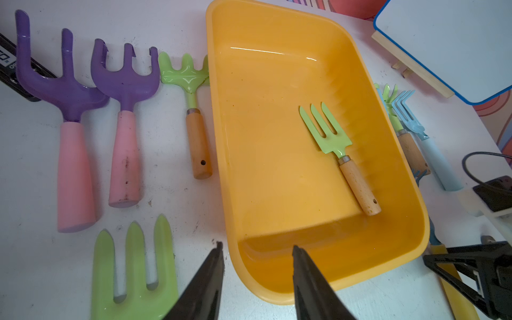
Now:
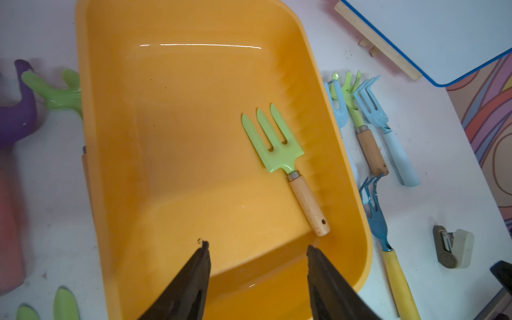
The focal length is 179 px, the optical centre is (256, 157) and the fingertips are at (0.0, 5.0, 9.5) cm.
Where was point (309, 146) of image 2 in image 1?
[357, 137]
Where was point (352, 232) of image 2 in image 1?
[405, 212]
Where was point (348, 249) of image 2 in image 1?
[400, 228]
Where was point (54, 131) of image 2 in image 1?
[164, 99]
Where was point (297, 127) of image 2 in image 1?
[345, 122]
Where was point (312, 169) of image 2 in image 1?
[360, 158]
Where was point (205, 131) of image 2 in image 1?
[270, 115]
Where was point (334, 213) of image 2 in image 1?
[384, 195]
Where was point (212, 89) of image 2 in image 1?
[276, 85]
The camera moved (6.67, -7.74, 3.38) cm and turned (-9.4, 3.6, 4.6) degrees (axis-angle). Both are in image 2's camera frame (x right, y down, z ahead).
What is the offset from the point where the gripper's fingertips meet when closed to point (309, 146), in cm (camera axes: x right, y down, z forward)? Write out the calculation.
Same point in image 1: (357, 137)
Lens distortion: small
Without the rotation = (357, 137) rotated by (9.4, -3.6, -4.6) degrees = (343, 100)
Parallax in y = 100 - 146 = -46 px
Pixels from centre = 100 - 157 = -57 px
Depth = (focal length × move down - pixels from centre × move ahead) / parallax = (179 × (-7.74) - (-57) × 3.38) / (-46) = (-1385.46 - (-192.66)) / (-46) = -1192.8 / (-46) = 25.9 cm
Right of the camera = (x - centre x) × depth / focal length = (309 - 256) × 25.9 / 179 = 7.7 cm
Down from the camera = (y - centre y) × depth / focal length = (146 - 157) × 25.9 / 179 = -1.6 cm
From the fingertips = (right, down, depth) - fingertips = (7.7, -1.6, 25.9) - (0.0, 5.0, 9.5) = (7.7, -6.6, 16.4) cm
Between the fingers? no
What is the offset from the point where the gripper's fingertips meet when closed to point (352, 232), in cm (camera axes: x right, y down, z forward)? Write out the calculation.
Same point in image 1: (405, 212)
Lens distortion: small
Without the rotation = (405, 212) rotated by (9.4, -3.6, -4.6) degrees = (385, 169)
Parallax in y = 169 - 232 = -63 px
Pixels from centre = 169 - 157 = 12 px
Depth = (focal length × move down - pixels from centre × move ahead) / parallax = (179 × (-7.74) - 12 × 3.38) / (-63) = (-1385.46 - 40.56) / (-63) = -1426.02 / (-63) = 22.6 cm
Right of the camera ≈ 12.1 cm
Down from the camera ≈ 8.9 cm
From the fingertips = (right, down, depth) - fingertips = (12.1, 8.9, 22.6) - (0.0, 5.0, 9.5) = (12.1, 3.9, 13.1) cm
Between the fingers? no
